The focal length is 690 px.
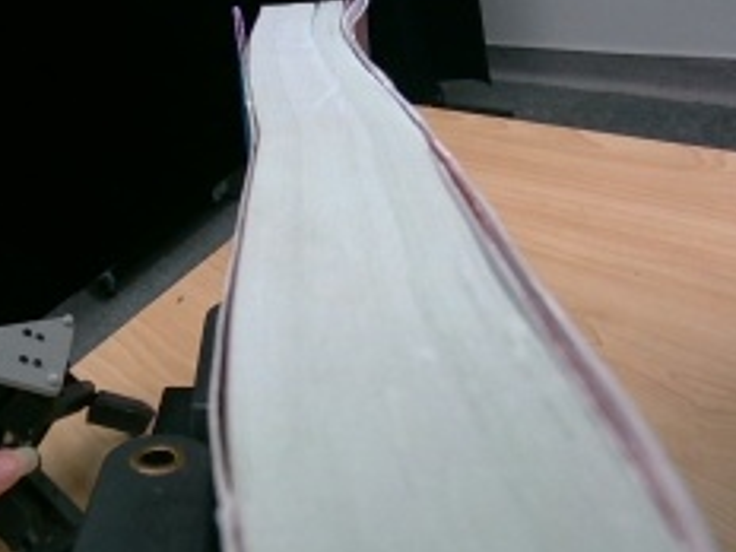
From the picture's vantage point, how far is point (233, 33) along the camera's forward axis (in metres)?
1.55

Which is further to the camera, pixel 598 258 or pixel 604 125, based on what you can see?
pixel 604 125

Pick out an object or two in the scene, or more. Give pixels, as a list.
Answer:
- page block (420, 385)

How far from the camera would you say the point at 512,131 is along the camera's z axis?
22.99 inches

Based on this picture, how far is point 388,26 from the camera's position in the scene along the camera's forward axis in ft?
5.19

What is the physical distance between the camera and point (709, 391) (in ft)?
1.17

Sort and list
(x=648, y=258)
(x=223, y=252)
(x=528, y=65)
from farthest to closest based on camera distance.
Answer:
(x=528, y=65)
(x=223, y=252)
(x=648, y=258)

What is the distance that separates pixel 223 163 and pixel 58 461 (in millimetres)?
1346

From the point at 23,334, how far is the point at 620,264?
1.126 ft

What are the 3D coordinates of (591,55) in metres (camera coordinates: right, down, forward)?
(0.505, -0.507, 1.703)

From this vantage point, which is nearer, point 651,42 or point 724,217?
point 724,217

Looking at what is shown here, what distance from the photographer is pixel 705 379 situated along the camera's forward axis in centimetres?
36.3

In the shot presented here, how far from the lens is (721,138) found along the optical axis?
1459 millimetres

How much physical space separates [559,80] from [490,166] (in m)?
1.35

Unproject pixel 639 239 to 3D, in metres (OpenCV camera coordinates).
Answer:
(0.162, -0.022, 0.450)

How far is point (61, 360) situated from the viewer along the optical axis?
33.3 cm

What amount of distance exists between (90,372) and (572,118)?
4.619 feet

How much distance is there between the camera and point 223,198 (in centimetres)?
178.5
